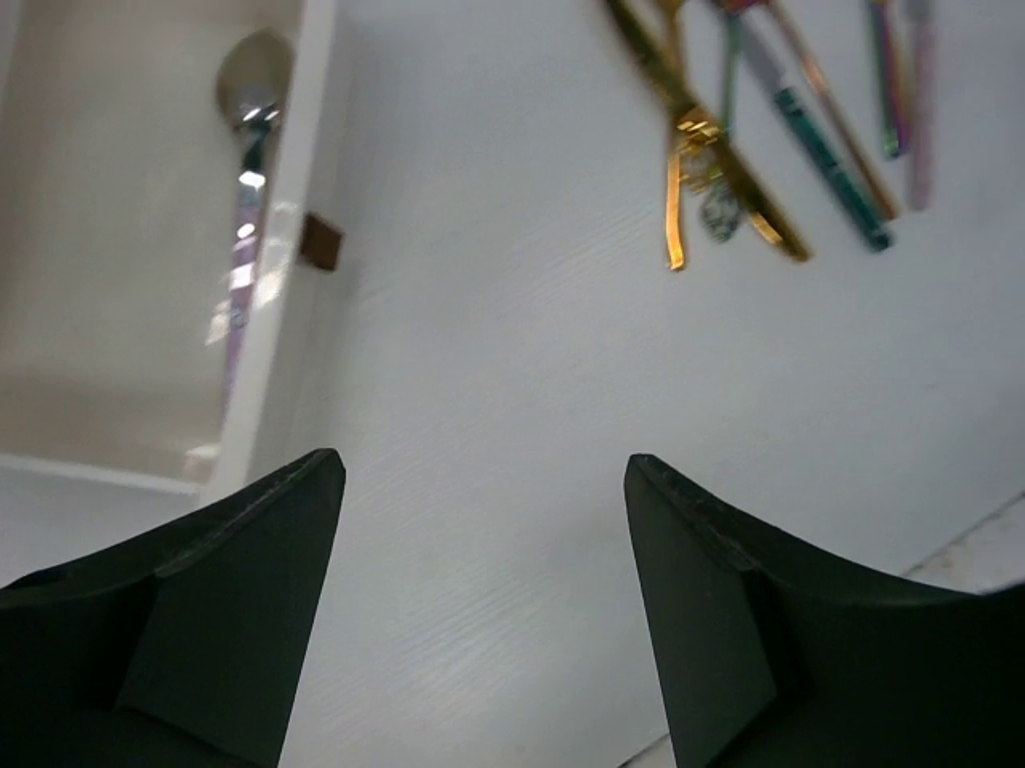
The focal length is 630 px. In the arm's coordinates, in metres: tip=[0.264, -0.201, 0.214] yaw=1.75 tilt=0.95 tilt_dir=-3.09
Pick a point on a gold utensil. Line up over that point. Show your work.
Gold utensil: at (695, 120)
Where the gripper would land: (437, 444)
Gap right in the picture ~ 0.148 m
Gap up in the picture ~ 0.189 m
Picture right, in the arm's axes = (cos(yaw), sin(yaw)) = (cos(1.75), sin(1.75)) = (-0.178, 0.984)
Picture up, in the arm's axes = (-sin(yaw), cos(yaw)) = (-0.984, -0.178)
Move = gap right * picture right + gap up * picture up = 0.148 * (-0.178, 0.984) + 0.189 * (-0.984, -0.178) = (-0.212, 0.112) m
New position = tip + move = (0.264, -0.201) + (-0.212, 0.112) = (0.052, -0.089) m
Length of the move = sqrt((-0.212)**2 + 0.112**2) = 0.240 m
Lined up before the move (within 0.02 m)? 0.240 >= 0.02, so no
